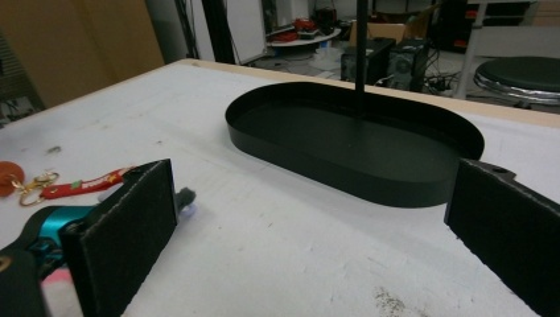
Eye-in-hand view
What's the distance to the tray at (x=357, y=141) from the camera position? (Unit: cm)
Answer:
33.4
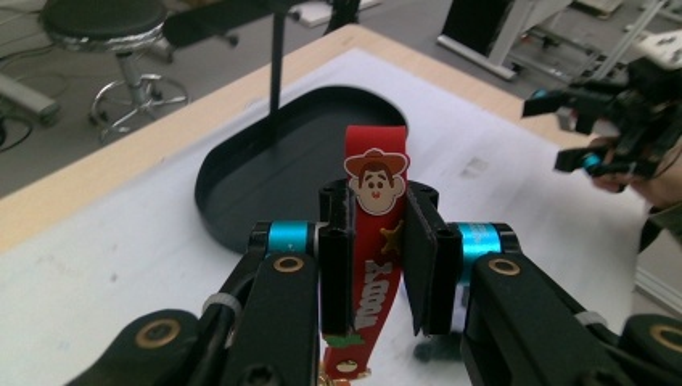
What's the distance to the red strap at (x=370, y=242) from the camera position? (Unit: cm)
Answer:
9.4
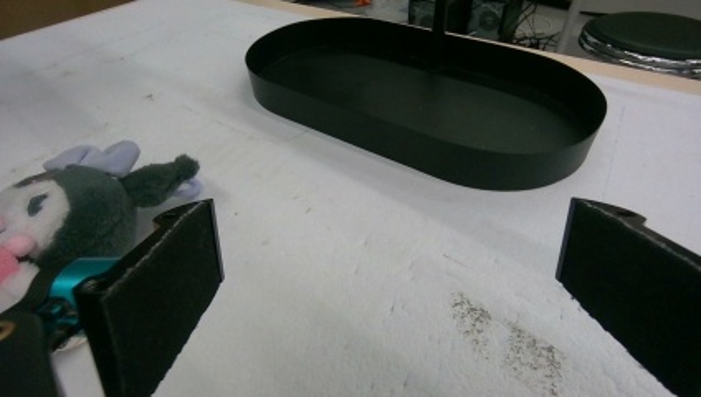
What's the distance to the toy at (x=73, y=205) from the camera position? (Unit: cm)
Answer:
15.9
